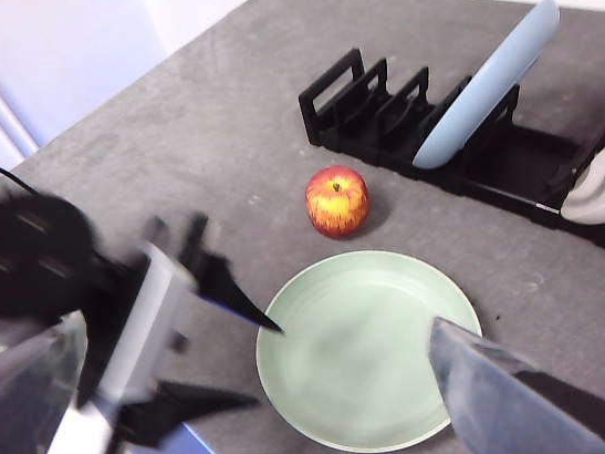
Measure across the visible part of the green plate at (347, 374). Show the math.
Real span ~ 19.2 cm
Edge pixels: (329, 445), (398, 254)
Apparent span = sqrt((398 - 329)**2 + (445 - 254)**2) = 203 px
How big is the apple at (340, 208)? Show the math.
Real span ~ 7.5 cm
Edge pixels: (326, 167), (348, 232)
Apparent span = sqrt((348 - 326)**2 + (232 - 167)**2) = 69 px
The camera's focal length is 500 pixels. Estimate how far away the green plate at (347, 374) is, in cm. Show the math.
Depth = focal length * real span / apparent span = 500 * 19.2 / 203 = 47.3 cm
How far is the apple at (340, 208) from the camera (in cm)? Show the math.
Depth = focal length * real span / apparent span = 500 * 7.5 / 69 = 54.3 cm
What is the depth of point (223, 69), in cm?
89.1
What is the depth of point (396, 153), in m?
0.612
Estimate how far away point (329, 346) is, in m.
0.481
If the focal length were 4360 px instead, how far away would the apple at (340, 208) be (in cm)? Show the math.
Depth = focal length * real span / apparent span = 4360 * 7.5 / 69 = 473.9 cm
